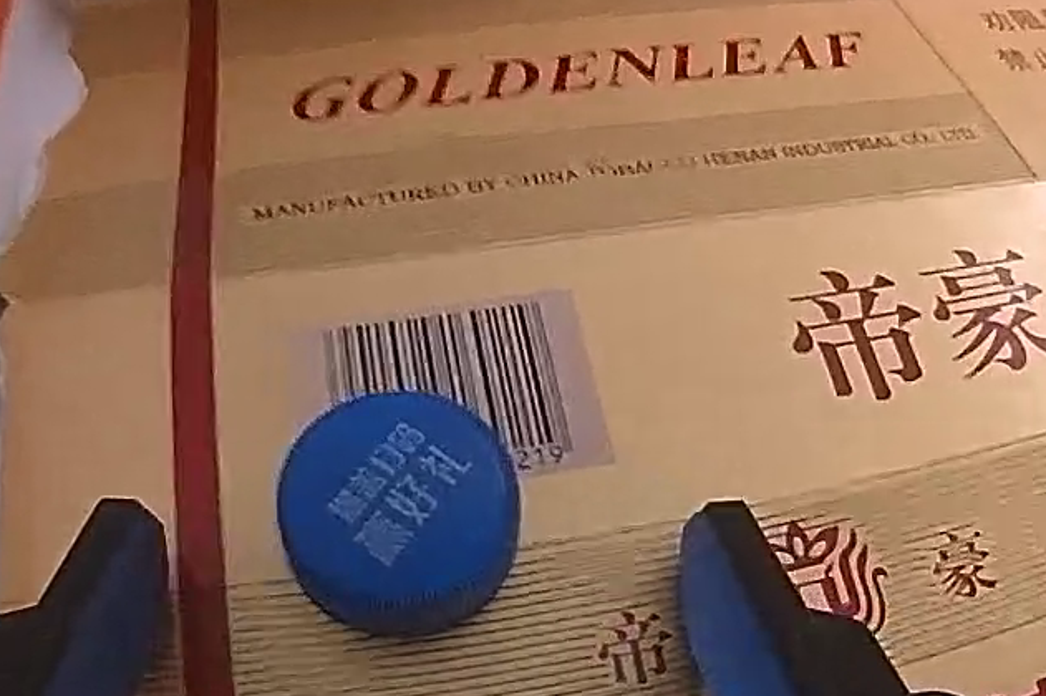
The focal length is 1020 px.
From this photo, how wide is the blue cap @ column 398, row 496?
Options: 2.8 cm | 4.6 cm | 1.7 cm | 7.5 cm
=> 2.8 cm
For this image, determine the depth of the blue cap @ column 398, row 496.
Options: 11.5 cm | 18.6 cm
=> 11.5 cm
